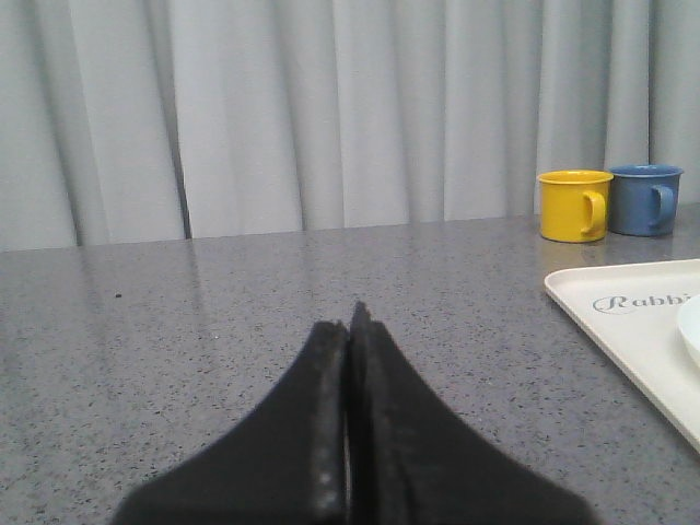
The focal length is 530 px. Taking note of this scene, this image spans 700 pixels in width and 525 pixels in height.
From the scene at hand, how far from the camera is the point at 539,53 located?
683mm

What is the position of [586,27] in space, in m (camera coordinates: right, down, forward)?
(0.293, -0.261, 0.671)

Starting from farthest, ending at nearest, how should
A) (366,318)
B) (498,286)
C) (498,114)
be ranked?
(498,114) > (498,286) > (366,318)

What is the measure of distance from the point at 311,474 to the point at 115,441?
279mm

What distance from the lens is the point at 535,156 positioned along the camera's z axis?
0.717 metres

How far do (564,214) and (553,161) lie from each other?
5.41 inches

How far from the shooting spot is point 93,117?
2.227 ft

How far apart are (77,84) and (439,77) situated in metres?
0.458

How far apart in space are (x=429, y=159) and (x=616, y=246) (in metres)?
0.255

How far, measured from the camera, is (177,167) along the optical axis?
0.724 metres

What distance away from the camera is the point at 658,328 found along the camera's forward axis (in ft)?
1.218

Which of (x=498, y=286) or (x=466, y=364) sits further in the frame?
(x=498, y=286)

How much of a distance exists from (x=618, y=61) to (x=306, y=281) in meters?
0.488

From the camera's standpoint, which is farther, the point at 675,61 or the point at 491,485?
the point at 675,61

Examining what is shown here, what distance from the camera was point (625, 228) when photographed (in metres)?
0.605

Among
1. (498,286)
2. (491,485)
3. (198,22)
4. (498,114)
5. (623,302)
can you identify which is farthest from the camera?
(498,114)

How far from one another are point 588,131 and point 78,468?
2.218 ft

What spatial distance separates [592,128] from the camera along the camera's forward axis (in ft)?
2.325

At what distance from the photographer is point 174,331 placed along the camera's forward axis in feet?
1.432

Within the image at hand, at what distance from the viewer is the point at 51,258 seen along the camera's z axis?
0.693 meters

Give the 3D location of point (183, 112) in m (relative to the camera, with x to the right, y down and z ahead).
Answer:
(-0.211, -0.159, 0.679)

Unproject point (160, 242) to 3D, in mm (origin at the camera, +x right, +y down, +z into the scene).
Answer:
(-259, 5, 732)
